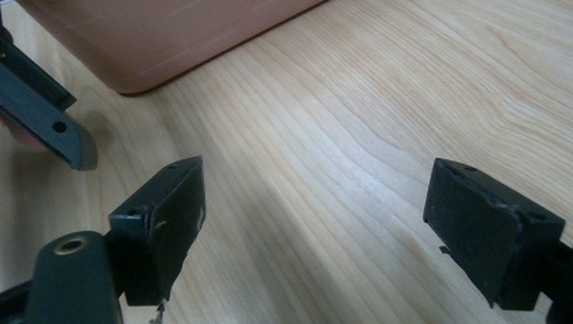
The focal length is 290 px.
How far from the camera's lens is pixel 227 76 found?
0.600 ft

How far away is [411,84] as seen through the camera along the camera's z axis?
0.155 m

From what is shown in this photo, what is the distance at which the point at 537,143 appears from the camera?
12.6cm

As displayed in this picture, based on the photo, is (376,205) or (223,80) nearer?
(376,205)

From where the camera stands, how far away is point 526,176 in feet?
0.391

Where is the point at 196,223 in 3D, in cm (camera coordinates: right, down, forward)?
(-2.7, 1.9, 9.0)

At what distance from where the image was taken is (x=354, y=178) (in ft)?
0.433

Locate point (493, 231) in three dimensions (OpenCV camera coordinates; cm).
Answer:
(4.9, 1.6, 6.8)

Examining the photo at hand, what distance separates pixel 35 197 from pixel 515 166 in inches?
9.28

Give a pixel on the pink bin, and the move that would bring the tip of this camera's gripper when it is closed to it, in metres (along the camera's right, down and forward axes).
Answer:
[169,34], offset (-0.074, -0.081, 0.053)

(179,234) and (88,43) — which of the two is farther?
(88,43)

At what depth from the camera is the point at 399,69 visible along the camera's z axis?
16.1 centimetres

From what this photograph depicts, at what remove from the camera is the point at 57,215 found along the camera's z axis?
0.490ft

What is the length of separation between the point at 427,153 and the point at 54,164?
20.1 centimetres

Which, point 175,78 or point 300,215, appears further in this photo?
point 175,78

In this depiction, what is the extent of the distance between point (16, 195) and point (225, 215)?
12.4 centimetres

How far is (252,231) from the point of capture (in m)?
0.128

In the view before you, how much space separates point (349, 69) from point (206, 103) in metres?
0.086
